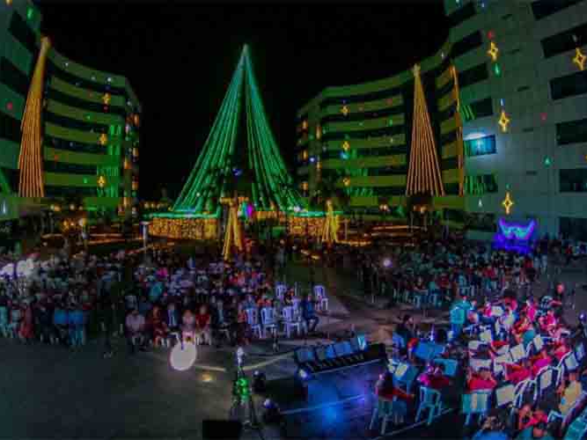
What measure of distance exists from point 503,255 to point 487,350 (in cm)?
1428

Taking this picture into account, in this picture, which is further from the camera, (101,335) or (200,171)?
(200,171)

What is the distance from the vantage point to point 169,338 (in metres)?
14.2

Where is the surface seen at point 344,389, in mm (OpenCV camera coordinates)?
(1167, 3881, 10904)

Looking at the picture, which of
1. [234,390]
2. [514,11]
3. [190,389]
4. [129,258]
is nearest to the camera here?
[234,390]

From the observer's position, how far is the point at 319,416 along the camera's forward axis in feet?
31.7

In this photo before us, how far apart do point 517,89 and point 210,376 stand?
35.5 metres

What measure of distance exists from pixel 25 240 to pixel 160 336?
3484 centimetres

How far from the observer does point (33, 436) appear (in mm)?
8508

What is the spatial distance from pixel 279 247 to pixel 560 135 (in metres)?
22.6

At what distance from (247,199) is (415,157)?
35.3 m

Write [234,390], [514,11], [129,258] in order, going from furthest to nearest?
[514,11], [129,258], [234,390]

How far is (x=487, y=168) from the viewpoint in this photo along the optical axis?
136ft

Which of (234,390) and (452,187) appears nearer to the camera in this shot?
(234,390)

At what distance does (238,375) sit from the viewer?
30.5 ft

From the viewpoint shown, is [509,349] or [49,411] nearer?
[49,411]

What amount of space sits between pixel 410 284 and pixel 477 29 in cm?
3047

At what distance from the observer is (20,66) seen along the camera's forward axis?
1181 inches

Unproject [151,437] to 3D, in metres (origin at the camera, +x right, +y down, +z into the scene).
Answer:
(-2.53, 3.89, 8.43)

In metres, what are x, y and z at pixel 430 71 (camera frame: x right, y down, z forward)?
(18.98, -20.52, 66.08)

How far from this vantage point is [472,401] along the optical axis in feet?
29.2

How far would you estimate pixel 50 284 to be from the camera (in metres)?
20.5

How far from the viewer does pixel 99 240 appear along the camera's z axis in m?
46.9
